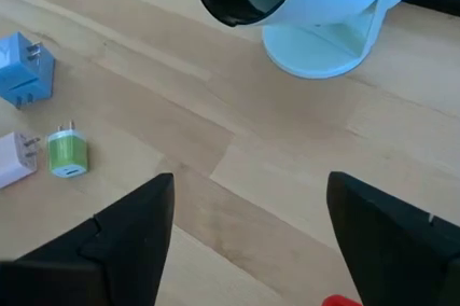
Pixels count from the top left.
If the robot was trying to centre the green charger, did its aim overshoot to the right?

yes

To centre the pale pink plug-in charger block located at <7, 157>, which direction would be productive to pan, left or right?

left

